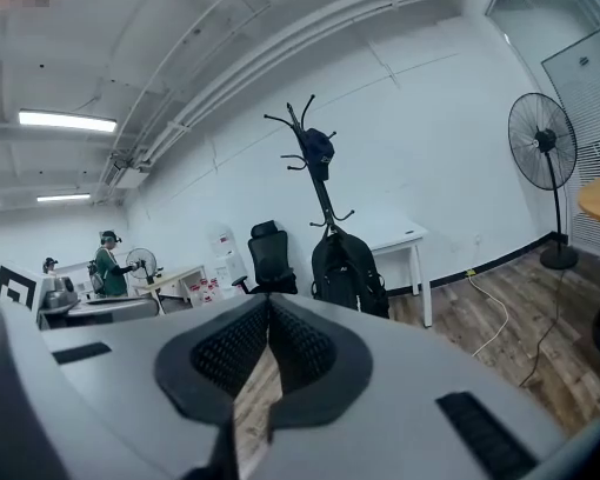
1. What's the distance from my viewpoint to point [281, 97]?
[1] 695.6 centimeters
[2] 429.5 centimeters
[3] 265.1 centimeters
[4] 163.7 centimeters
4
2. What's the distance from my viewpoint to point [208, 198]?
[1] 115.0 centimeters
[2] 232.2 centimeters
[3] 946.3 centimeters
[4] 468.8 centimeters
2
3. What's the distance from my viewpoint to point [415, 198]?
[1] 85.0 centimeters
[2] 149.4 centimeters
2
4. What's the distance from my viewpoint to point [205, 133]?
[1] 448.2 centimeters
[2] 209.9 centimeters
2
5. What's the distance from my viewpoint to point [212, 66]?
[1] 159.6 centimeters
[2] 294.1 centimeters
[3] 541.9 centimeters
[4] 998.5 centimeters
1
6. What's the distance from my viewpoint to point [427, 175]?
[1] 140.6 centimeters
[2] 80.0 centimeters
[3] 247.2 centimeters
1
